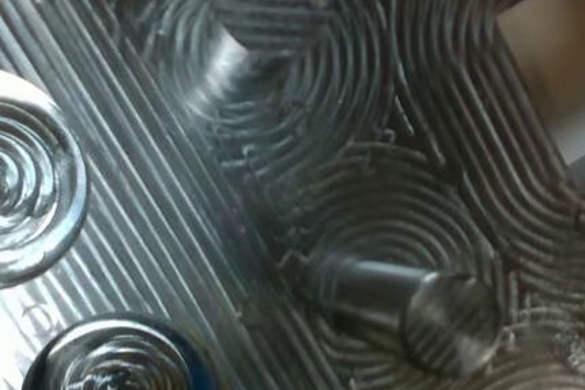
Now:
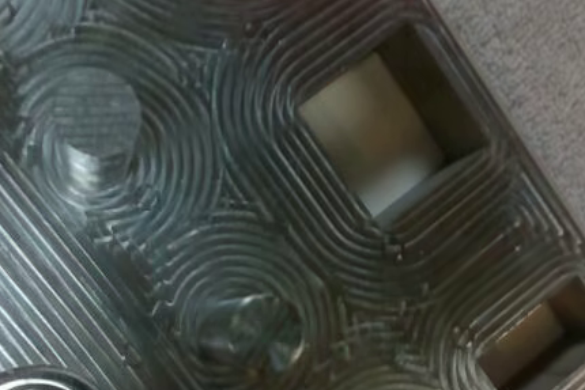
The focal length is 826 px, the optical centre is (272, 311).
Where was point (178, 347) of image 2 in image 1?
[307, 310]
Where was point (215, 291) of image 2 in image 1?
[363, 248]
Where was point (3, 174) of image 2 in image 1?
[122, 67]
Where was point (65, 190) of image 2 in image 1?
[195, 97]
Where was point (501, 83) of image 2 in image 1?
out of view
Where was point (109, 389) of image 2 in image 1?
[216, 349]
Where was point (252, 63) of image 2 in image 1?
out of view
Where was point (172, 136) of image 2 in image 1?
[335, 41]
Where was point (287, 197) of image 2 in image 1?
[468, 137]
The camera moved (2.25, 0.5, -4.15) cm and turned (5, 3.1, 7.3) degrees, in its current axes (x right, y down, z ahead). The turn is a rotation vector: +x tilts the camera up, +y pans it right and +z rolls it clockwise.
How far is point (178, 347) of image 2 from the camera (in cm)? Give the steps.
In image 1: (307, 310)
Lens distortion: small
With the camera's turn undone = (307, 310) rotated by (-5, -3.1, -7.3) degrees = (267, 380)
Parallax in x = 267 − 178 = 89 px
Pixels from centre = 267 − 272 = -5 px
Depth = (focal length × move right − pixels from centre × move ahead) / parallax = (826 × 2.25 − (-5) × (-4.15)) / 89 = (1858.5 − 20.75) / 89 = 1837.75 / 89 = 20.6 cm
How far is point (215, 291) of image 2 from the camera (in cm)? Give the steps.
In image 1: (363, 248)
Lens distortion: small
With the camera's turn undone = (363, 248) rotated by (-5, -3.1, -7.3) degrees = (314, 312)
Parallax in x = 314 − 215 = 99 px
Pixels from centre = 314 − 272 = 42 px
Depth = (focal length × move right − pixels from centre × move ahead) / parallax = (826 × 2.25 − 42 × (-4.15)) / 99 = (1858.5 − (-174.3)) / 99 = 2032.8 / 99 = 20.5 cm
